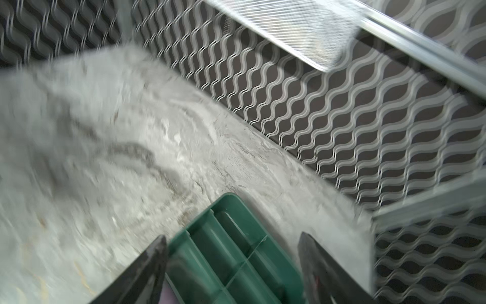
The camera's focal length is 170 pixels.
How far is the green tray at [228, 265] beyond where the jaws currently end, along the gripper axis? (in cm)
14.2
